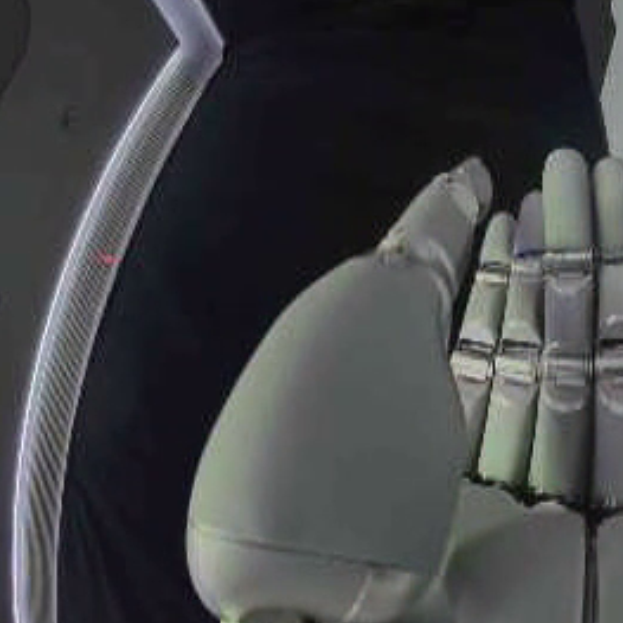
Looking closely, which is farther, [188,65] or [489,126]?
[188,65]

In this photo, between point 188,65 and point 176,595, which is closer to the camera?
point 176,595

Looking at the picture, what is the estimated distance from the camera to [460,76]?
0.809 m

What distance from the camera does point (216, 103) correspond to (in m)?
1.609

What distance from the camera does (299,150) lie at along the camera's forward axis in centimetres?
108.7

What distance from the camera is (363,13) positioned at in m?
1.183

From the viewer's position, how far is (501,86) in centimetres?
72.6

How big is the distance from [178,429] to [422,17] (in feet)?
4.786

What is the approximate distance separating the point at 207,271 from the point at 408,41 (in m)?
0.977

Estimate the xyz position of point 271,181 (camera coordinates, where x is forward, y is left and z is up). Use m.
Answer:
(1.116, 0.151, 0.357)

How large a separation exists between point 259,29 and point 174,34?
553mm

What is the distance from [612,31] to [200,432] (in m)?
1.184

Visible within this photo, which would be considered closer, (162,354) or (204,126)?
(162,354)

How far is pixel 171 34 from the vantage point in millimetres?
1682

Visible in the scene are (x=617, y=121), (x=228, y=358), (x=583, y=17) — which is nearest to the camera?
(x=617, y=121)

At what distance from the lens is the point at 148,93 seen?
165.9 cm

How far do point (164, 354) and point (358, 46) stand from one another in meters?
1.190

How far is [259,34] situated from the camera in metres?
1.663

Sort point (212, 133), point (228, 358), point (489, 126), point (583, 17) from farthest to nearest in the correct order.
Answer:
point (212, 133) → point (228, 358) → point (489, 126) → point (583, 17)

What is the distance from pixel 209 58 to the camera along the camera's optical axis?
1.807 meters

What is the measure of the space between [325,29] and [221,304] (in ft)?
3.514

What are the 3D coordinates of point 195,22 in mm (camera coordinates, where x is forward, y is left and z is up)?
(1731, 830, 1399)

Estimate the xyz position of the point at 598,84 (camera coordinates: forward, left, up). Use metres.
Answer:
(0.276, -0.370, 0.256)
